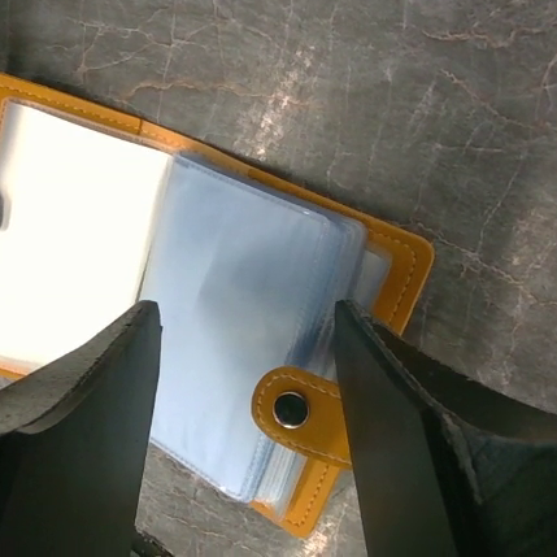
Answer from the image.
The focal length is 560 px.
> Forward gap along the gripper's pointing direction between gripper tips and the card holder at pixel (x=223, y=272)?
about 1.9 centimetres
> In the left-right direction, how far is the card holder at pixel (x=223, y=272) from the fingers?
left: 0.7 centimetres
